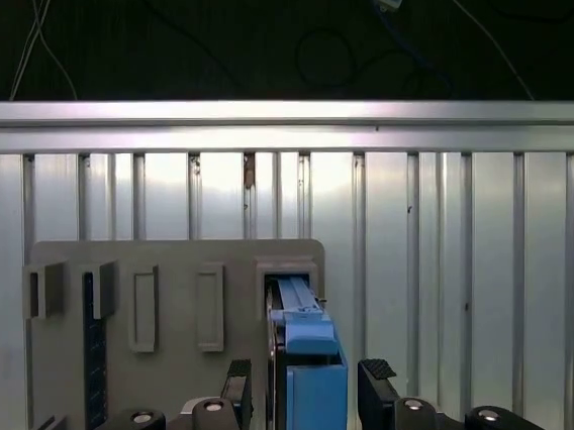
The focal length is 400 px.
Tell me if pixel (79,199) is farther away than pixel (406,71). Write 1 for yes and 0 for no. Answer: 0
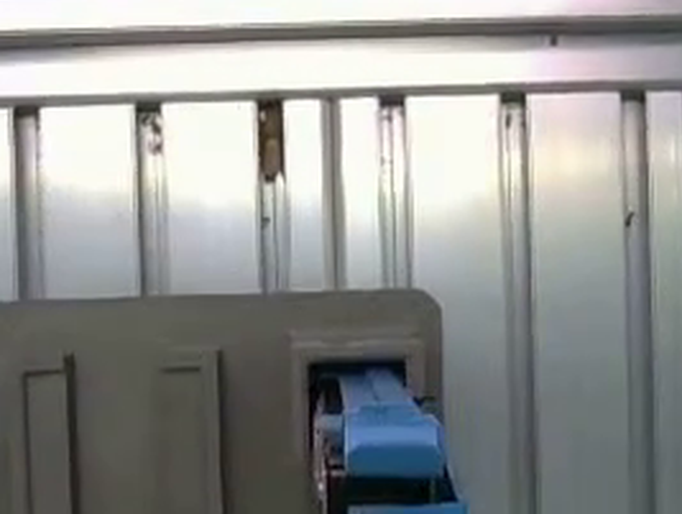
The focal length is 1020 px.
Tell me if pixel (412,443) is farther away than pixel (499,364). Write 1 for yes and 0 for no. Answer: 0
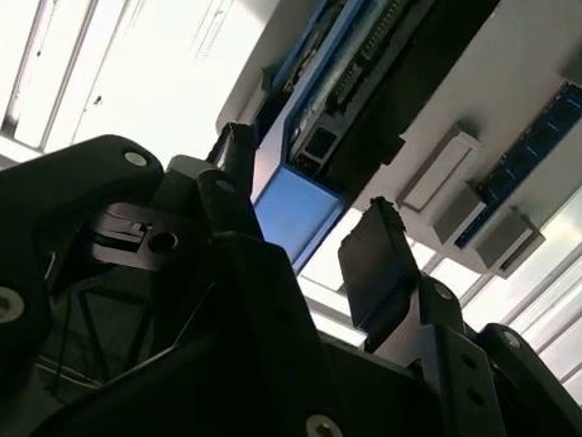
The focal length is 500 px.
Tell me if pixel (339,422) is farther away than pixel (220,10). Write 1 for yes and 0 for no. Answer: 0
